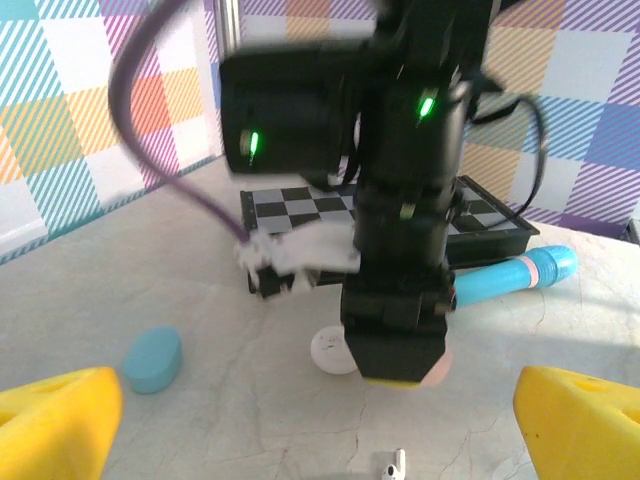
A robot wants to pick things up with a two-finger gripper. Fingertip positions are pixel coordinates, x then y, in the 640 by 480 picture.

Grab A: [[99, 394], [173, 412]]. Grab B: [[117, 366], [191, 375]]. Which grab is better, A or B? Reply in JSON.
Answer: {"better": "B", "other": "slips"}

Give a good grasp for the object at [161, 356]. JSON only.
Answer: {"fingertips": [[113, 359], [203, 368]]}

